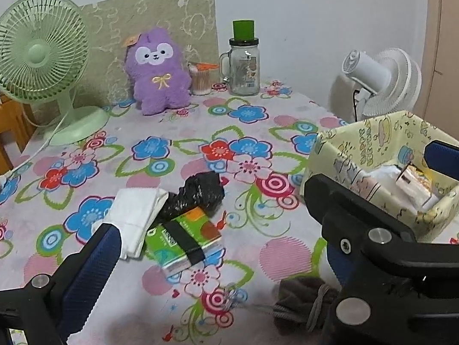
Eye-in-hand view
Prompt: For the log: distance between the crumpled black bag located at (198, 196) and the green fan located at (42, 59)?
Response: 370 mm

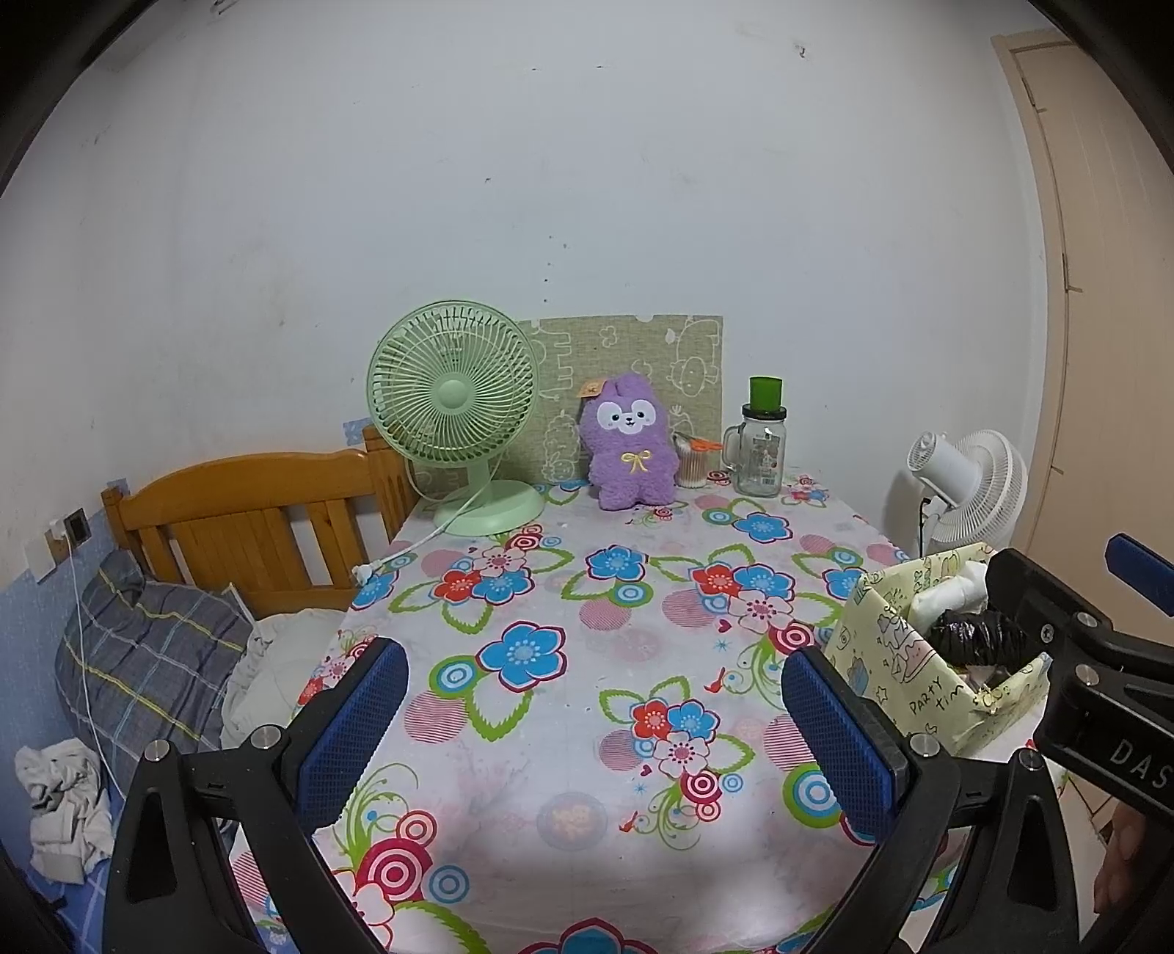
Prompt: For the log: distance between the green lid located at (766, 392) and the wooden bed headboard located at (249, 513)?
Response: 981 mm

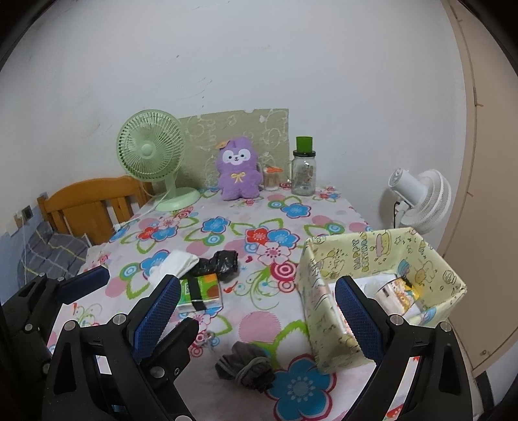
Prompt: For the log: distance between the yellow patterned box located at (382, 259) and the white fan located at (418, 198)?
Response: 536 mm

